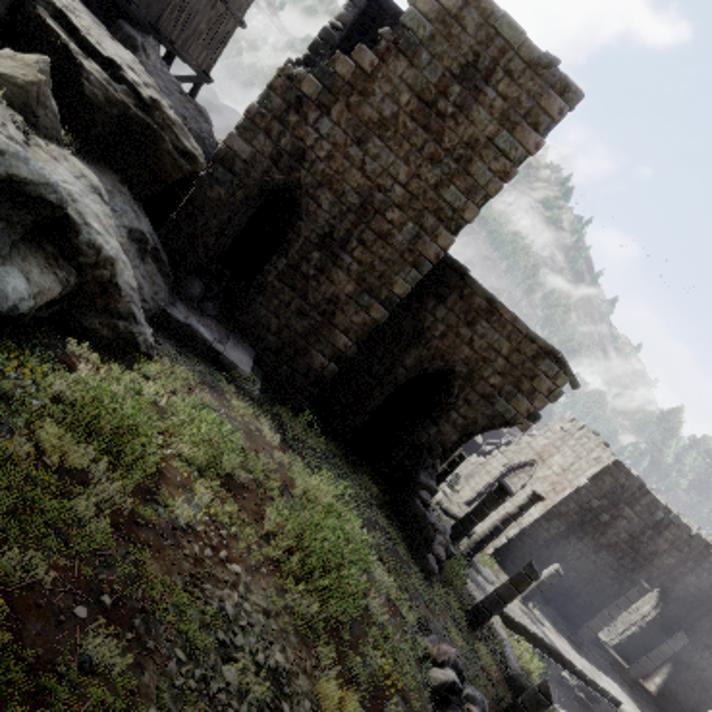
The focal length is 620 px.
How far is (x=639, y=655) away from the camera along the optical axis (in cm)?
3147

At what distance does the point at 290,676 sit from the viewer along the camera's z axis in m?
6.93

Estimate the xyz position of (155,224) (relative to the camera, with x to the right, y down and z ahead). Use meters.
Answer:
(-5.84, -3.74, 17.59)

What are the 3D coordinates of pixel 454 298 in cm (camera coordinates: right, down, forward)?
(266, -155, 1841)

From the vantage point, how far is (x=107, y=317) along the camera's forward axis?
10457mm

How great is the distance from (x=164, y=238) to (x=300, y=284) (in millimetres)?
3745

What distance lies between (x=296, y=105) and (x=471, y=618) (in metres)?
14.5

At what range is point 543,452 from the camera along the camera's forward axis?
31.7 meters

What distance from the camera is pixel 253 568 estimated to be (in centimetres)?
773

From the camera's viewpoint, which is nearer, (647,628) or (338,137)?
(338,137)

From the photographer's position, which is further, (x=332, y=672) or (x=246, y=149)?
(x=246, y=149)

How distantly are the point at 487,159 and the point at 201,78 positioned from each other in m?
19.3

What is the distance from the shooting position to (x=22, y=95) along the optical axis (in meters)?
11.5

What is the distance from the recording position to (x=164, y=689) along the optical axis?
4.66m

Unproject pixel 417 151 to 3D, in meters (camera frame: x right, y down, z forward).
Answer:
(1.38, -4.93, 16.15)

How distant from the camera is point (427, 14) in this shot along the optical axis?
15345mm

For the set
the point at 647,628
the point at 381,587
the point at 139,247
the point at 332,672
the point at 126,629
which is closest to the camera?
the point at 126,629

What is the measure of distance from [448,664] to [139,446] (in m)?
7.83

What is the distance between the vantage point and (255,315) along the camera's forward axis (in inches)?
662

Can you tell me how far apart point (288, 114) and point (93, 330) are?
8.13 m

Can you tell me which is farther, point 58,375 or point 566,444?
point 566,444

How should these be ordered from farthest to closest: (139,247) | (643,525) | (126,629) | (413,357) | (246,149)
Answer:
(643,525), (413,357), (246,149), (139,247), (126,629)

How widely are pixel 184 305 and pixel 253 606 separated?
996 cm
